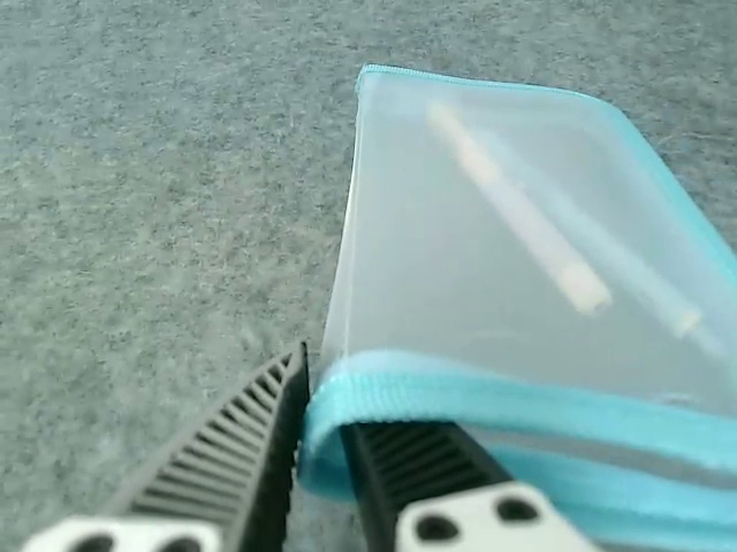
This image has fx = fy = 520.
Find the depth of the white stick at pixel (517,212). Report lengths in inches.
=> 7.6in
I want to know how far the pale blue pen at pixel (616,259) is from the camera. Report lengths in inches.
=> 7.2in
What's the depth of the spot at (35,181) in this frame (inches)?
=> 7.9in
